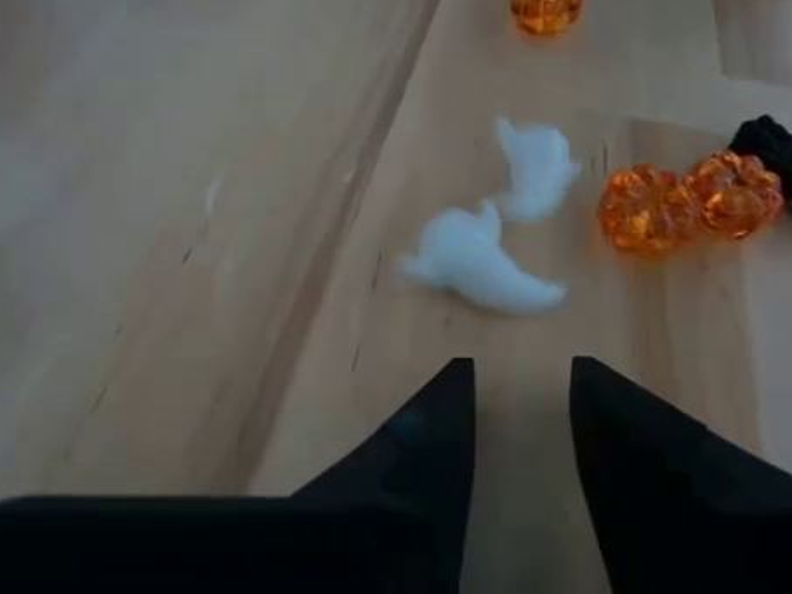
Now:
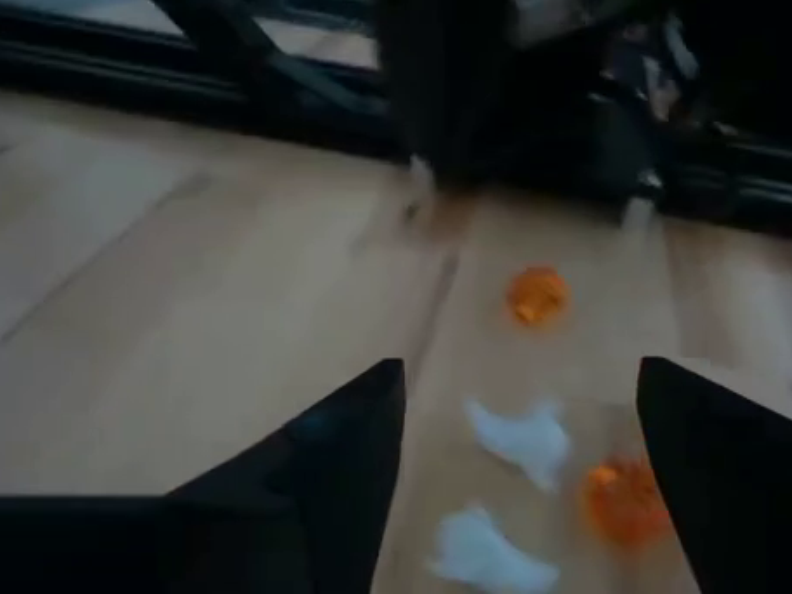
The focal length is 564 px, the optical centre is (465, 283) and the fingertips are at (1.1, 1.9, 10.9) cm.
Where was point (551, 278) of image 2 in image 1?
out of view
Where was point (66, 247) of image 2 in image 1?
out of view
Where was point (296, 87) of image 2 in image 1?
out of view
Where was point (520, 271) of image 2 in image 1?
out of view
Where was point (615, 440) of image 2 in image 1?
[636, 158]
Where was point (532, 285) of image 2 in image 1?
out of view
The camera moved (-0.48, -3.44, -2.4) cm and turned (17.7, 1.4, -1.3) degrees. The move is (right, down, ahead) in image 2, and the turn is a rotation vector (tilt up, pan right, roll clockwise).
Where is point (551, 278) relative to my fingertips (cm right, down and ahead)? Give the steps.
In image 1: out of view, so can't triangulate
Estimated depth ≈ 21.8 cm
Right of the camera = (x - centre x) · depth / focal length = (551 - 465) · 21.8 / 564 = 3.3 cm
Down from the camera = (y - centre y) · depth / focal length = (278 - 283) · 21.8 / 564 = -0.2 cm
From the fingertips = (right, down, depth) - fingertips = (3.3, -0.2, 21.8) - (1.1, 1.9, 10.9) = (2.2, -2.1, 10.9) cm
Would the fingertips close on that exact spot? no
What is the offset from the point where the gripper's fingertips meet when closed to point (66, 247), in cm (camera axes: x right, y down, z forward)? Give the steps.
In image 1: out of view, so can't triangulate
Estimated depth ≈ 21.8 cm
Right of the camera ≈ -15.6 cm
Down from the camera ≈ -1.4 cm
From the fingertips = (right, down, depth) - fingertips = (-15.6, -1.4, 21.8) - (1.1, 1.9, 10.9) = (-16.7, -3.3, 10.9) cm
Would the fingertips close on that exact spot? no
